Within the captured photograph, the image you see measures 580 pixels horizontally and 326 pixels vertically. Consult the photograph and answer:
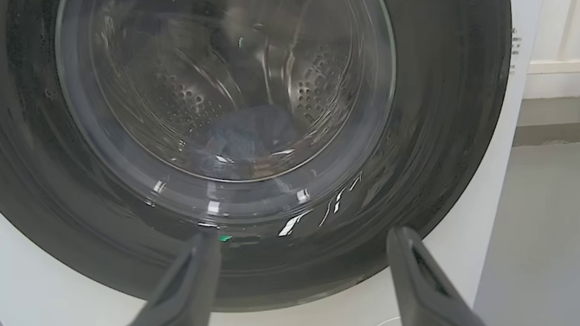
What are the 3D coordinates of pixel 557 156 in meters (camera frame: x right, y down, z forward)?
(0.772, -0.019, 1.166)

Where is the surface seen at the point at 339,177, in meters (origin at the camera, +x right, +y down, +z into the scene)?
(0.049, 0.015, 0.412)

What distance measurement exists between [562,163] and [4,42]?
1.266 meters

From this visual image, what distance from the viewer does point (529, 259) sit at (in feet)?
2.574

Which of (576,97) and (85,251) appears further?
(576,97)

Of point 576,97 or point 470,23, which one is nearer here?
point 470,23

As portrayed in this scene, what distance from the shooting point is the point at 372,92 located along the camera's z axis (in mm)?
380

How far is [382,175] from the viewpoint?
0.396 metres

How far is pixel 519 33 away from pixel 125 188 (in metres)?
0.395

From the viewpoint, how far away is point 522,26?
37.0cm

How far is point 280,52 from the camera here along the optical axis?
382 millimetres

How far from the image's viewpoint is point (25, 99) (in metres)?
0.351

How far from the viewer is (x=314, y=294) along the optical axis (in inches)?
16.93

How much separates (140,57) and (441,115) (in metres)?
0.270

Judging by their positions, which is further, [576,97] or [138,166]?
[576,97]

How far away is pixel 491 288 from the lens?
722 millimetres

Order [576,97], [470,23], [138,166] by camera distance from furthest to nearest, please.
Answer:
[576,97] > [138,166] > [470,23]

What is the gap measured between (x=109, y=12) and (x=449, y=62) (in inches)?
11.20

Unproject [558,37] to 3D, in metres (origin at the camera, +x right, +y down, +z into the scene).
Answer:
(0.844, -0.395, 1.263)

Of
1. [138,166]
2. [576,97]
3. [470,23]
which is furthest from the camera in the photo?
[576,97]

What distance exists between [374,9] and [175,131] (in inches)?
8.52

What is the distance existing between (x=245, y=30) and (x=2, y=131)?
21.2 cm

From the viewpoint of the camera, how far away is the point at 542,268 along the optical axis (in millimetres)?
760
